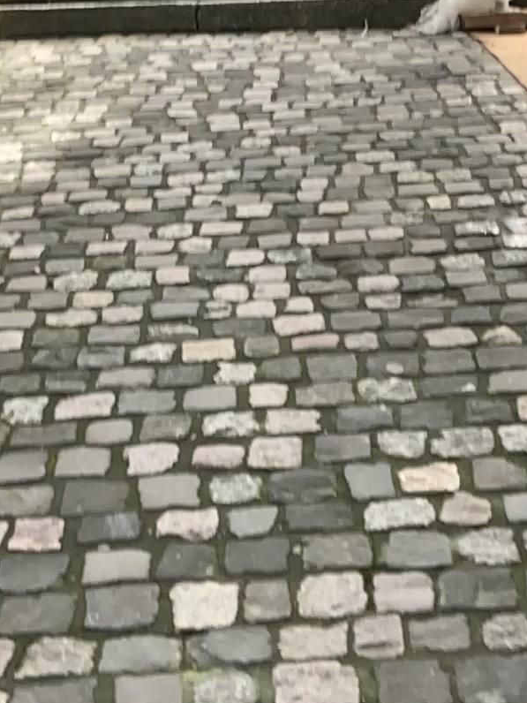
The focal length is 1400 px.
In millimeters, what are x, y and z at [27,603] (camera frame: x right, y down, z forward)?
(-315, 337, 1916)

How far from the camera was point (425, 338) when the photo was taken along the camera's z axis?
2.60m

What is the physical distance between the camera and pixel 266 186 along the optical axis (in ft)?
11.6

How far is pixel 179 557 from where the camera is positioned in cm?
199

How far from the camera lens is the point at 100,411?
2429 millimetres

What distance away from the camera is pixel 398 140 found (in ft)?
12.7

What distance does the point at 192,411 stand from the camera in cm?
240

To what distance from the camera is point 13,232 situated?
130 inches

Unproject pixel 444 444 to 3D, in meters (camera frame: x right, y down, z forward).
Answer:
(0.29, 0.15, 2.23)

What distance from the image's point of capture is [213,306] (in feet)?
9.25

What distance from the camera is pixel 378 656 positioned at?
175cm
